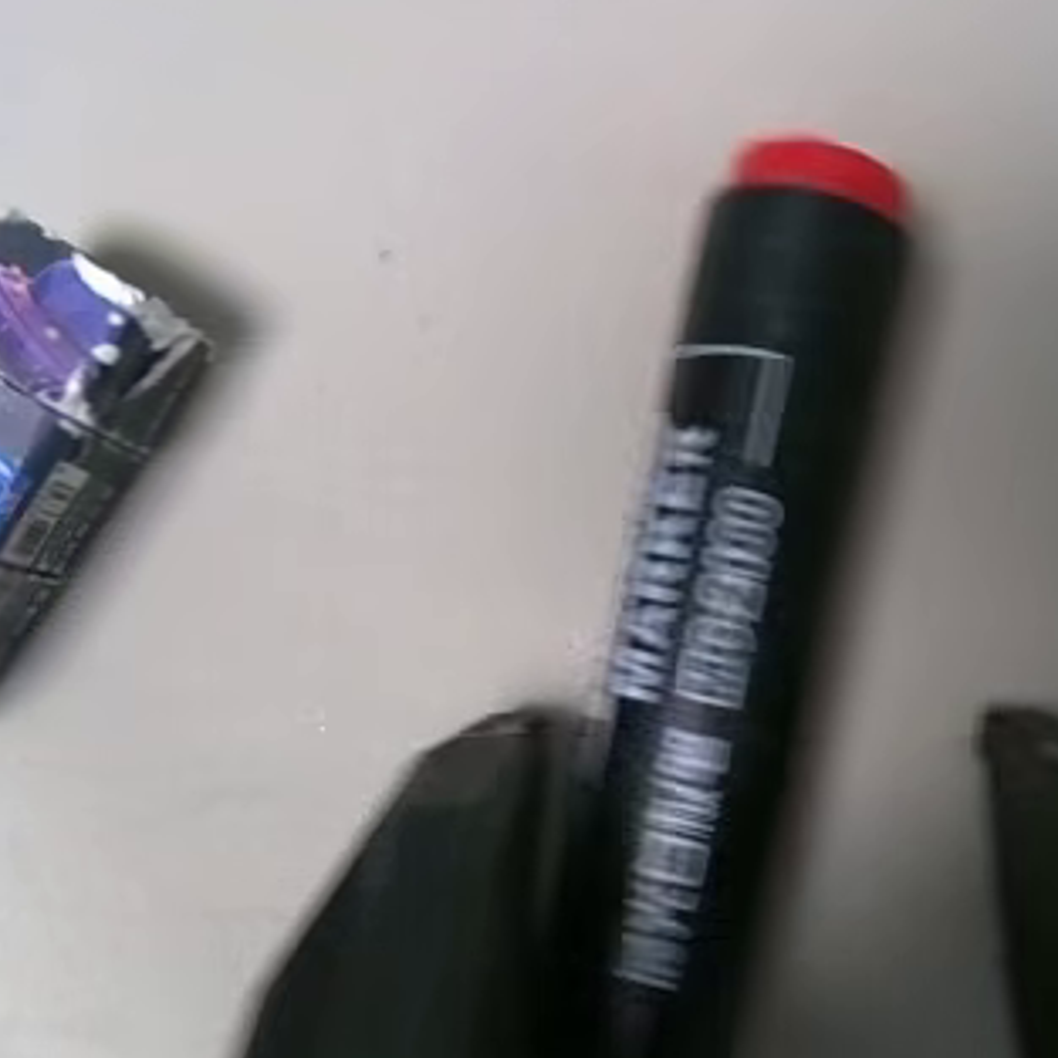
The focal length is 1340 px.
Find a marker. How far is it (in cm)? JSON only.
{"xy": [806, 228], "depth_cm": 11.3}
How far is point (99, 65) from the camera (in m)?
0.125
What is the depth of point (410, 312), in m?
0.124
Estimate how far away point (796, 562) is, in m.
0.115
